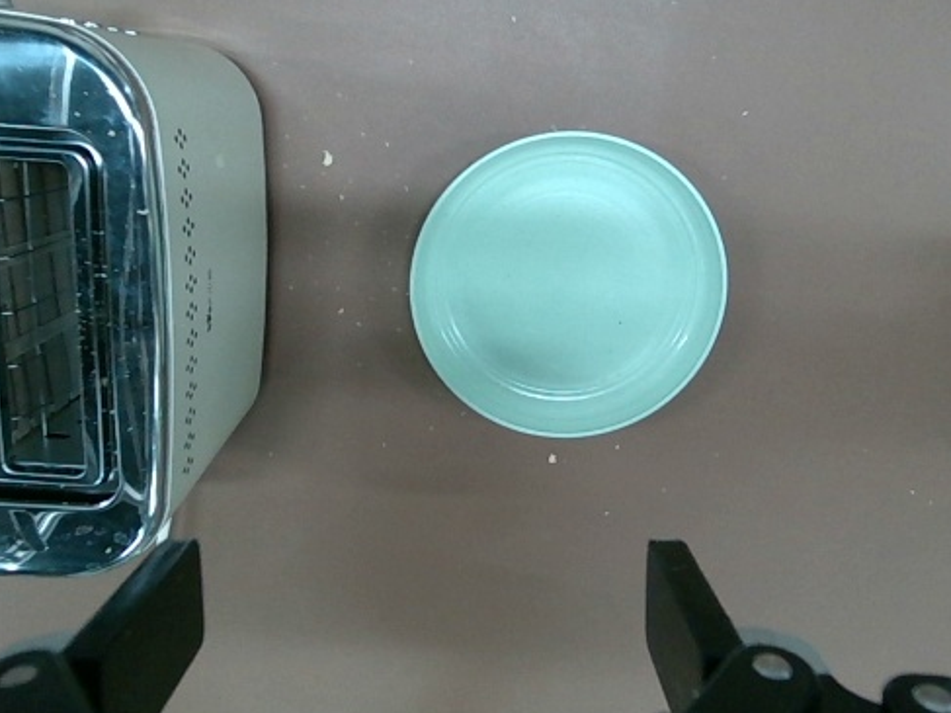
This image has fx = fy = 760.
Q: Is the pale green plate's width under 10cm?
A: no
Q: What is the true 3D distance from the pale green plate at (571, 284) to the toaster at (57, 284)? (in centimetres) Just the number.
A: 29.4
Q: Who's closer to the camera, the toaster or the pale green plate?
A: toaster
